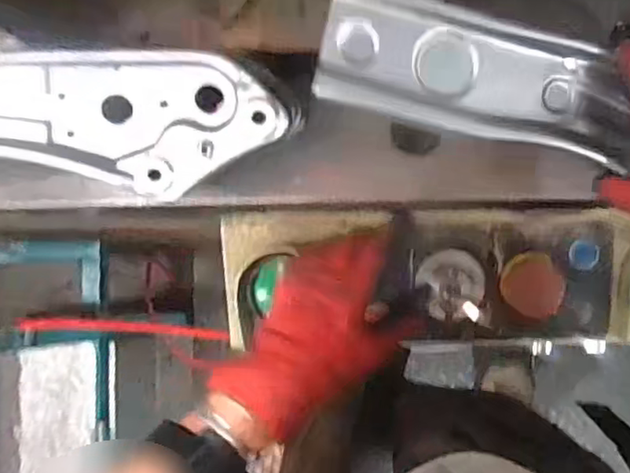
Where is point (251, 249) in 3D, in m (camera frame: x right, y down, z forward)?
(-0.054, 0.014, 0.621)

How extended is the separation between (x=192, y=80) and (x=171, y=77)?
1.6cm

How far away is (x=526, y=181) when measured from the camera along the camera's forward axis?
55.1cm

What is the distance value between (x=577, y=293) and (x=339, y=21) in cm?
36.6

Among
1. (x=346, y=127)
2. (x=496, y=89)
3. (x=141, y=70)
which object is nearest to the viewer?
(x=496, y=89)

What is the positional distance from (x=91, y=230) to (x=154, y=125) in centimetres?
66.2

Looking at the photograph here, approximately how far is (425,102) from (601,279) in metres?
0.291

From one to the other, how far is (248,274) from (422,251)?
6.42 inches

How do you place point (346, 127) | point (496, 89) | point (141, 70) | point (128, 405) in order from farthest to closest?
point (128, 405), point (346, 127), point (141, 70), point (496, 89)

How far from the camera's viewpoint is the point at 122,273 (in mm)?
1301

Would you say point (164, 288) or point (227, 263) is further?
point (164, 288)

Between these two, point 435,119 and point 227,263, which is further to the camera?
point 227,263

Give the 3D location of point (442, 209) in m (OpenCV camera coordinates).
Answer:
(0.128, -0.026, 0.588)

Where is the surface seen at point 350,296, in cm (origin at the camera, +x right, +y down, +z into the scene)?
(2.6, 4.0, 39.8)

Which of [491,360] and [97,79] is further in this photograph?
[491,360]

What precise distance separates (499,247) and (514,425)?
0.187m

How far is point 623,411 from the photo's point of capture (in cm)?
120.6

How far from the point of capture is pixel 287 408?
388mm

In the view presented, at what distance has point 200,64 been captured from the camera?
518mm

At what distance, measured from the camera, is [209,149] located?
51.8cm

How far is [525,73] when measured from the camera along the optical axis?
15.92 inches

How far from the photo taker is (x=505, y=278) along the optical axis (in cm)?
56.3

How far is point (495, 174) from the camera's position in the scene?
563 mm
